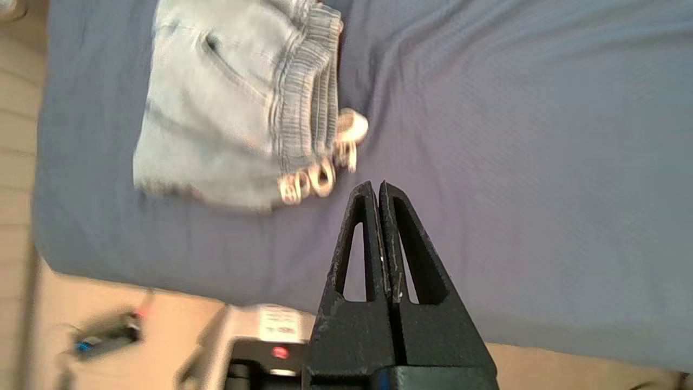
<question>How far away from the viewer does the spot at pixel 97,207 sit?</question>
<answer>The spot at pixel 97,207 is at a depth of 518 millimeters.</answer>
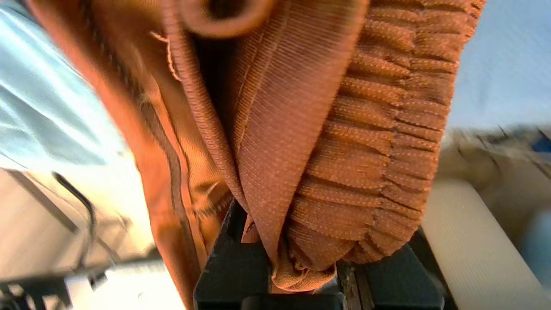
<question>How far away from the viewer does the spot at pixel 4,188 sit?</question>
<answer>The spot at pixel 4,188 is at a depth of 1250 millimeters.</answer>
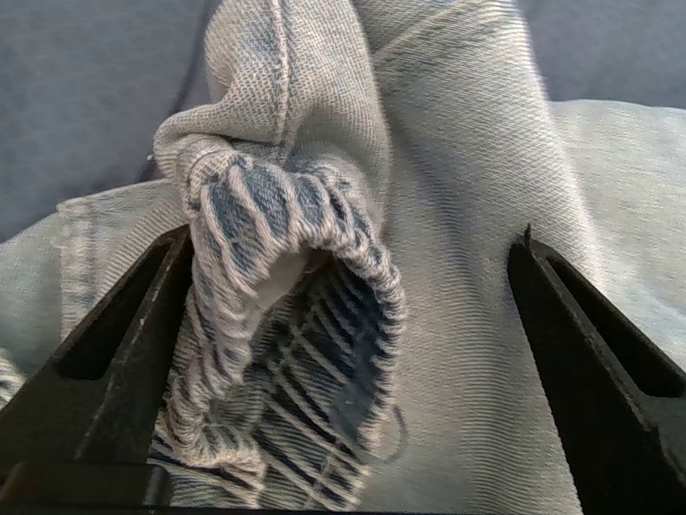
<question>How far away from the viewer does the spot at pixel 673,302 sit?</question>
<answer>The spot at pixel 673,302 is at a depth of 174 millimeters.</answer>
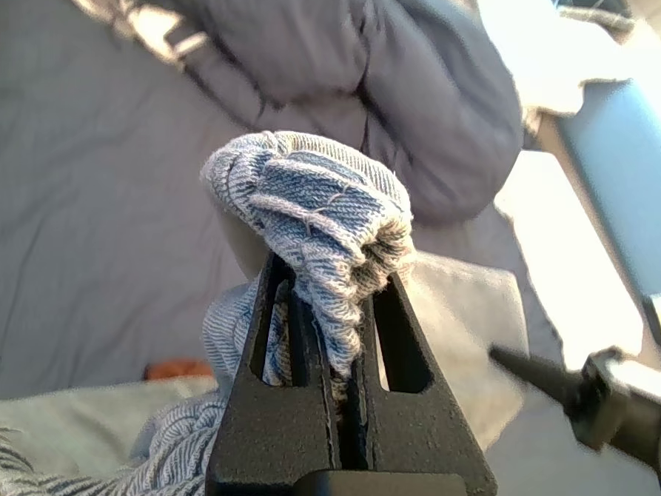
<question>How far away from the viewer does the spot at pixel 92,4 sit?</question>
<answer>The spot at pixel 92,4 is at a depth of 816 millimeters.</answer>
